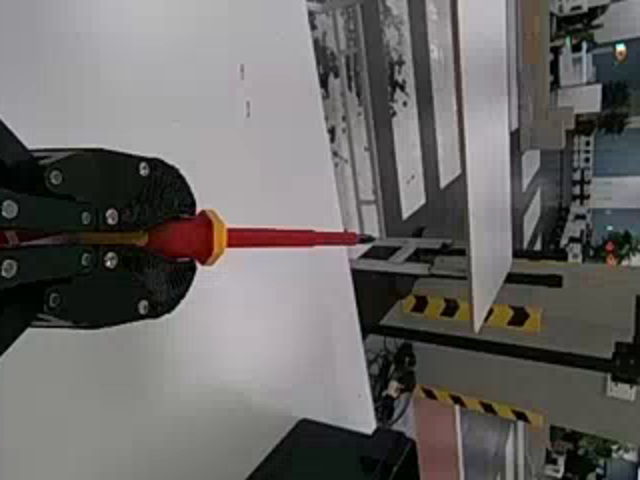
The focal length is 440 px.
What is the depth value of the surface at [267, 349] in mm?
around 486 millimetres
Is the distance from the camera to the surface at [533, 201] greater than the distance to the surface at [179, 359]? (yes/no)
yes
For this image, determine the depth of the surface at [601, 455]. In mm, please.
around 9245 millimetres
